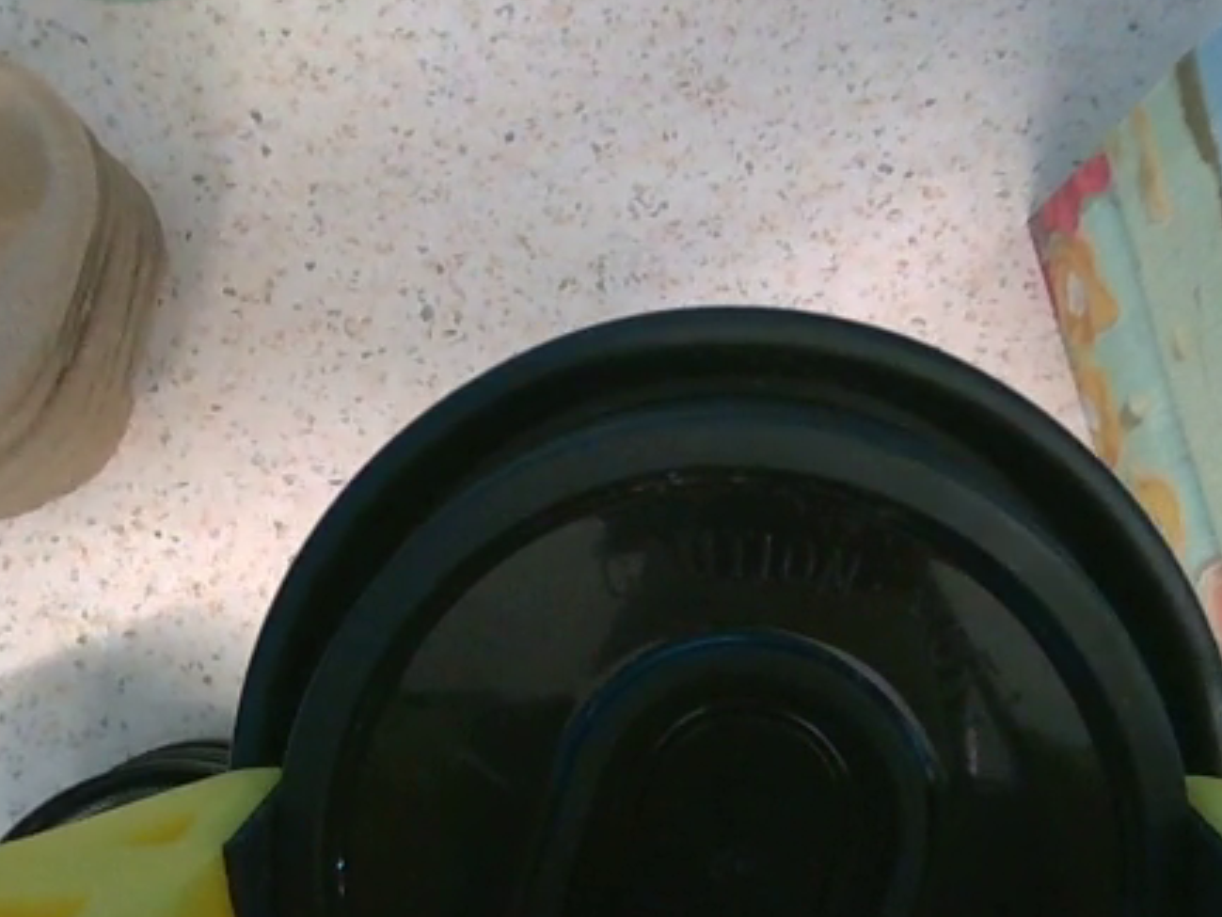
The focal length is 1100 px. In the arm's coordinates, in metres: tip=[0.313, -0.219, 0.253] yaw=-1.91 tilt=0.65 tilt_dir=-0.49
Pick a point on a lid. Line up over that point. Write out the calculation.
Lid: pixel (715, 701)
Where the gripper would land: (725, 836)
Gap right in the image ≈ -0.002 m
Gap up in the image ≈ 0.012 m
Image right, in the arm's axes = (cos(yaw), sin(yaw)) = (cos(-1.91), sin(-1.91)) = (-0.333, -0.943)
Image up, in the arm's axes = (-sin(yaw), cos(yaw)) = (0.943, -0.333)
Move = gap right × image right + gap up × image up = -0.002 × (-0.333, -0.943) + 0.012 × (0.943, -0.333) = (0.012, -0.002) m
Goal = tip + move = (0.313, -0.219) + (0.012, -0.002) = (0.325, -0.221) m
Distance to move = √(0.012² + (-0.002)²) = 0.012 m
Already lined up (within 0.02 m)? 0.012 < 0.02, so yes
